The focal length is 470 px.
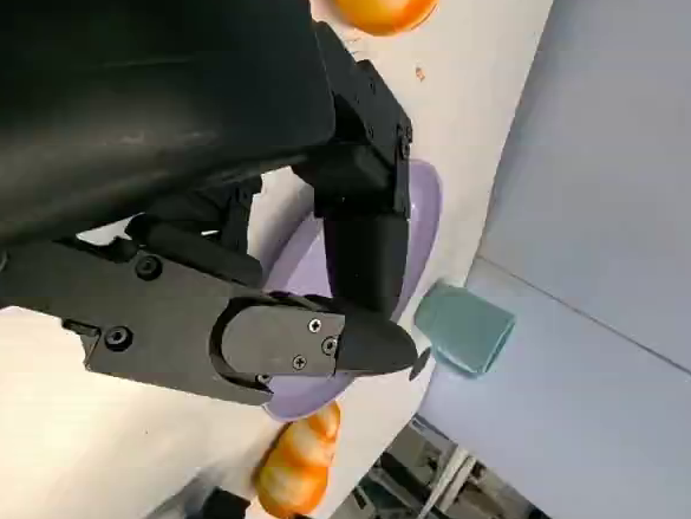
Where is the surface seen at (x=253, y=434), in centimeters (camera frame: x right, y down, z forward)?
(-7.1, 13.6, 35.8)

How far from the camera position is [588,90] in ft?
1.48

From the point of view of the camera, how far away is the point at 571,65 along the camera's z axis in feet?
1.49

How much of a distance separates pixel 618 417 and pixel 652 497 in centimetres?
10.9

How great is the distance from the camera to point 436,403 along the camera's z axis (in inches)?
30.87

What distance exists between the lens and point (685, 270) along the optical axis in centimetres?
45.5

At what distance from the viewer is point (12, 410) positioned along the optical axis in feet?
0.58

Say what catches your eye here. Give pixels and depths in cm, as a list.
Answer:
- plate (418,212): 35.7 cm
- mug (464,328): 50.2 cm

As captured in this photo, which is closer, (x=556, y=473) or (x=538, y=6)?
(x=538, y=6)

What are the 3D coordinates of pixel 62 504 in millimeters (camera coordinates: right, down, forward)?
(-139, 120, 224)

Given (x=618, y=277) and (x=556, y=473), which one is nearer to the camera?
(x=618, y=277)

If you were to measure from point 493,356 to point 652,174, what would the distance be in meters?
0.25

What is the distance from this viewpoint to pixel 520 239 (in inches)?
22.29

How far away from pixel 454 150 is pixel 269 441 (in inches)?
11.67

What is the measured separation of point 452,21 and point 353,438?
47.5 cm

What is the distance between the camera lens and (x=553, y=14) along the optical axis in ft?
1.47

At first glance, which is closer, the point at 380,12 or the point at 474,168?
the point at 380,12

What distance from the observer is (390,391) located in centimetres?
61.7
